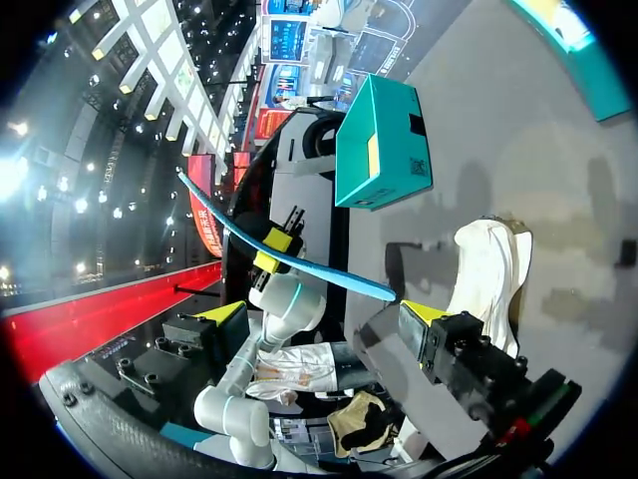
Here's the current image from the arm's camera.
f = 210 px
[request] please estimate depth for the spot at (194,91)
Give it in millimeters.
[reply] 5021
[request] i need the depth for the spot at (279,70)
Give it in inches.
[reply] 229.5
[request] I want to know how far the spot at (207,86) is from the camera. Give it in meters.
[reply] 5.549
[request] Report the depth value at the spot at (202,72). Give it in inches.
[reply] 195.0
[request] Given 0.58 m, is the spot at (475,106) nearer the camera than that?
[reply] Yes.
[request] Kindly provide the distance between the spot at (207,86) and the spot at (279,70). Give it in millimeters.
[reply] 2712
